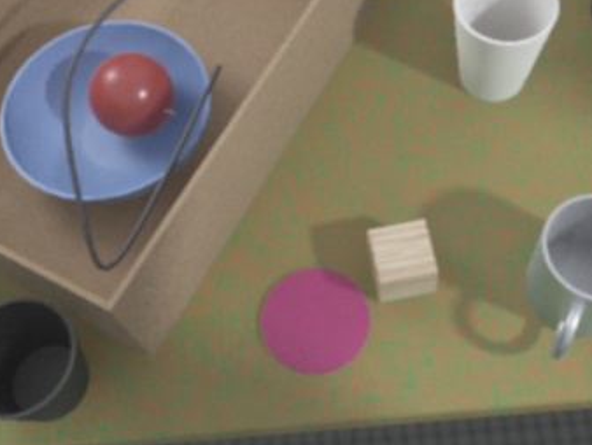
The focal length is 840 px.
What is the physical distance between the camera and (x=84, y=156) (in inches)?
30.60

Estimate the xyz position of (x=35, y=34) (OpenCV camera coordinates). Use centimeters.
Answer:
(-25.8, -18.8, 84.6)

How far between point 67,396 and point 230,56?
13.80 inches

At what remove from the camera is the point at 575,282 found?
687 mm

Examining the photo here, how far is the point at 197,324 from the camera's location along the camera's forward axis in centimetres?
70.9

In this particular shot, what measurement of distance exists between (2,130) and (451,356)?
0.42 m

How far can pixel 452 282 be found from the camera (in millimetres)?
701

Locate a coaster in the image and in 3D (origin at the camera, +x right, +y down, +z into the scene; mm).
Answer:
(316, 321), at (17, 81, 695)

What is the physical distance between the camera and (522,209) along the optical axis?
2.370ft

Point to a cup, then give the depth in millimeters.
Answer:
(20, 363), 704 millimeters

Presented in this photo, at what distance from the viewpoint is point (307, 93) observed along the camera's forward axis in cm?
76.1

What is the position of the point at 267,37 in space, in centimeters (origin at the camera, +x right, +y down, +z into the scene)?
(-2.8, -18.2, 81.9)

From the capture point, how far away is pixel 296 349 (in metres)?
0.69

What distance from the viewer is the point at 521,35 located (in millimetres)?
757
